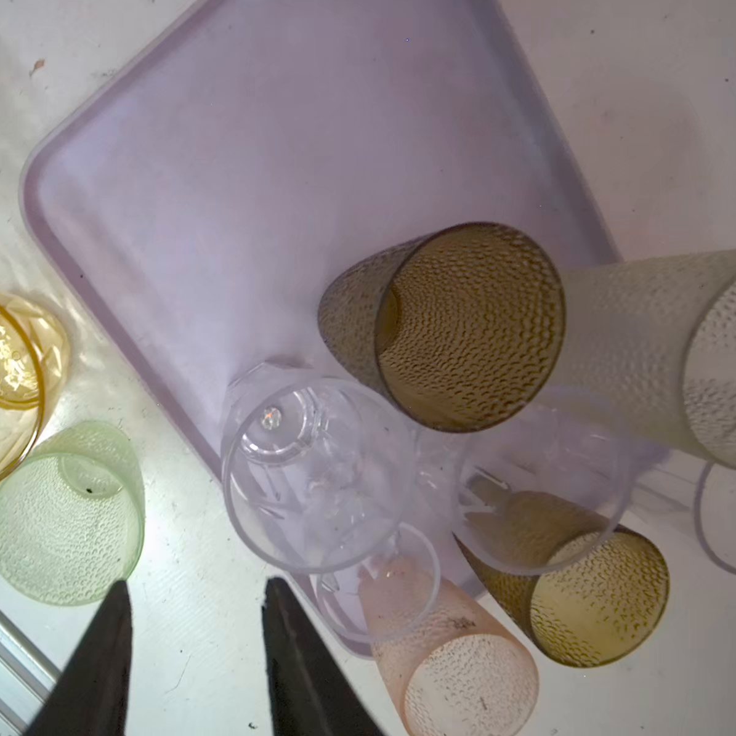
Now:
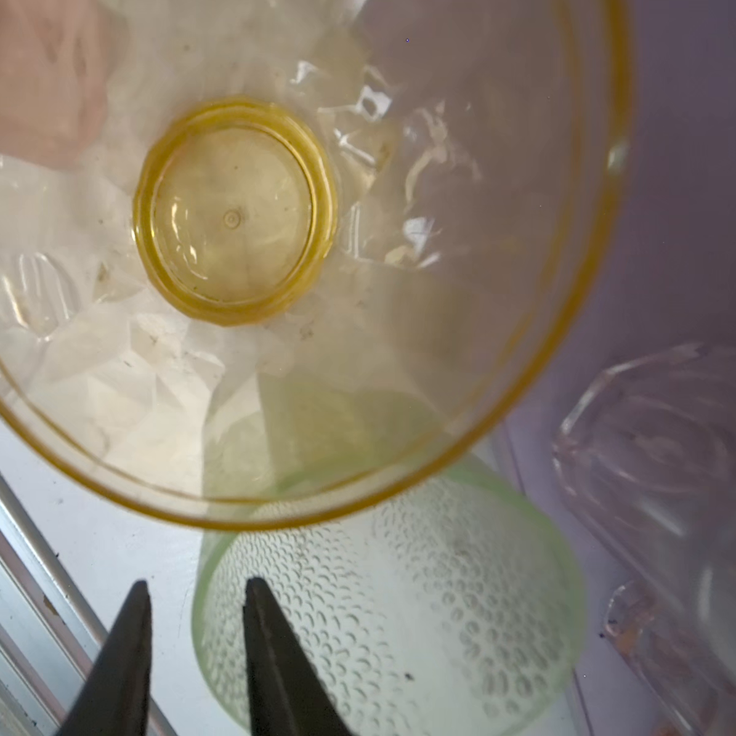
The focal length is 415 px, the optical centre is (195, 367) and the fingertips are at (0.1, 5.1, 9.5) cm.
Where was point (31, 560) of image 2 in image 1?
out of view
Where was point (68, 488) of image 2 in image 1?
out of view
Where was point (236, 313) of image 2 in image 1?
[32, 401]
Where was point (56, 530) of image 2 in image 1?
out of view
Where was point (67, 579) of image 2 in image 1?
out of view
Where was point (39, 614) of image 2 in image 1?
out of view
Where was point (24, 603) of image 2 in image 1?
out of view
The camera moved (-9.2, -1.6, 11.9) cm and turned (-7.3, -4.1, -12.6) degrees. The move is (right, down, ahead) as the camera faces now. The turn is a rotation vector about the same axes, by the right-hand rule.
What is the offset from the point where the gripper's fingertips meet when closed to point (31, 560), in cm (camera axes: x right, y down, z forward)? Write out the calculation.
In image 1: out of view, so can't triangulate
Estimated depth ≈ 18.4 cm
Right of the camera ≈ -7.3 cm
Down from the camera ≈ 8.0 cm
From the fingertips = (right, down, depth) − fingertips = (-7.3, 8.0, 18.4) − (0.1, 5.1, 9.5) = (-7.4, 2.9, 8.9) cm
Between the fingers? no
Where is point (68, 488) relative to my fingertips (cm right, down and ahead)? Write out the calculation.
In image 1: out of view, so can't triangulate
Estimated depth ≈ 17.2 cm
Right of the camera ≈ -5.3 cm
Down from the camera ≈ 4.7 cm
From the fingertips = (right, down, depth) − fingertips = (-5.3, 4.7, 17.2) − (0.1, 5.1, 9.5) = (-5.4, -0.4, 7.7) cm
Between the fingers? no
